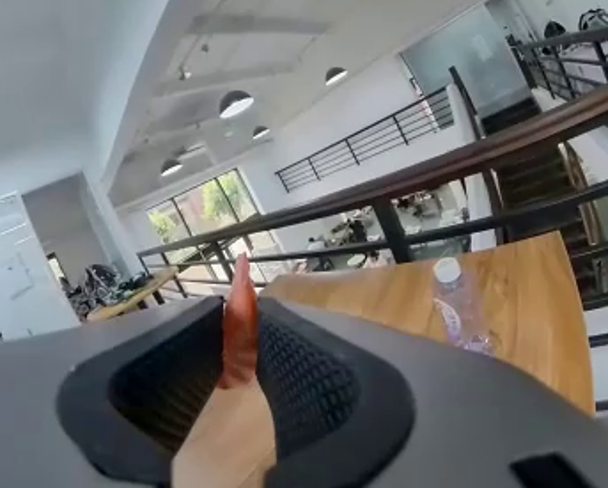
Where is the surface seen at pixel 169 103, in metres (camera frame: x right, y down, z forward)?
(-2.474, -2.557, 4.089)

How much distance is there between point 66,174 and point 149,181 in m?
2.992

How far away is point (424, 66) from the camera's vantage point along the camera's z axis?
5.198m

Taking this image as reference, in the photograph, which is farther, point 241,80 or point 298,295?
point 241,80

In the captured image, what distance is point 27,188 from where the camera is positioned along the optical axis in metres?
2.029

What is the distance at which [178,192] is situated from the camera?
6.137 meters

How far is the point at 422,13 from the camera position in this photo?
4.056 metres

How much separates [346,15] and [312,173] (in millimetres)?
4103

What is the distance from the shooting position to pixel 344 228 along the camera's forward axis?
821.9cm

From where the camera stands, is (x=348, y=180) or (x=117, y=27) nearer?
(x=117, y=27)

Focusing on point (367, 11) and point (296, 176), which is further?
point (296, 176)

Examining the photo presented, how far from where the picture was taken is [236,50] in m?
3.615

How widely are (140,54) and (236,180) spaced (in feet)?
21.934

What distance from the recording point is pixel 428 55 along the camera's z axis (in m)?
5.042

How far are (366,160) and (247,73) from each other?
138.14 inches

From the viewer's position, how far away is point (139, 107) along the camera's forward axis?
1571 mm

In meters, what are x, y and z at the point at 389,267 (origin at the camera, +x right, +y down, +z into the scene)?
(0.255, 0.073, 0.837)

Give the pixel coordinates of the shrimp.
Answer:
[236, 338]
